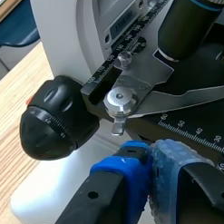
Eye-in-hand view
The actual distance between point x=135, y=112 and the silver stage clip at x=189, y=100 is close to three centimetres.
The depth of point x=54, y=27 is twenty-four centimetres.
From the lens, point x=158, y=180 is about twelve centimetres away.
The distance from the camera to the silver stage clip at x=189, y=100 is nineteen centimetres.
